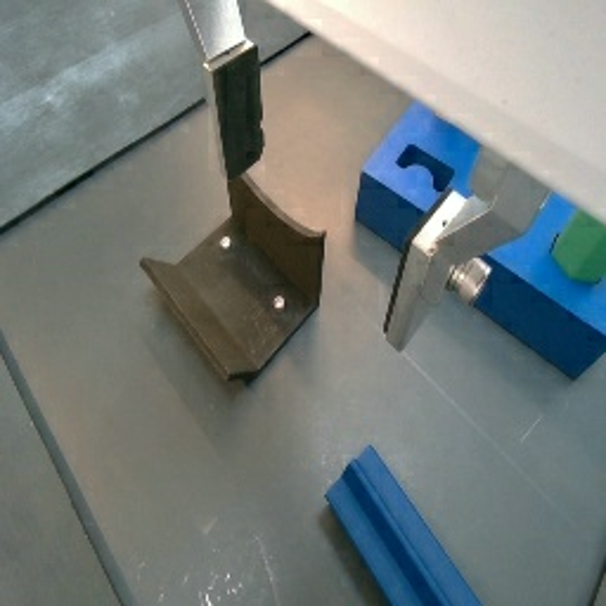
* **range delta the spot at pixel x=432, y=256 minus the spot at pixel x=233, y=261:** -9.9 inches.
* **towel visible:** No.
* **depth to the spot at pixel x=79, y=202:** 15.7 inches.
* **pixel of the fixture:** x=237, y=297
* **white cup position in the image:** White cup not found.
